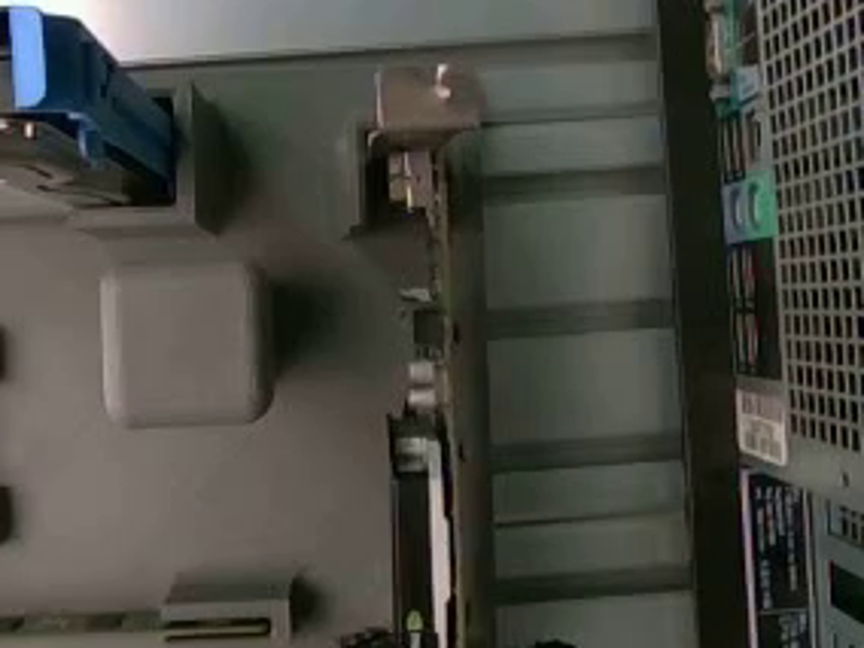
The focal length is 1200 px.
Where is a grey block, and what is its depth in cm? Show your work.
Location: (184, 330)
Opposite edges: (105, 348), (269, 340)
Apparent size = √((269 − 105)² + (348 − 340)²) = 164 px
True size ≈ 2.9 cm
Distance from the camera = focal length × true size / apparent size = 1200 × 2.9 / 164 = 21.2 cm
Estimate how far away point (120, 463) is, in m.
0.350
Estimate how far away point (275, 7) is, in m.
0.354
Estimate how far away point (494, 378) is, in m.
0.358
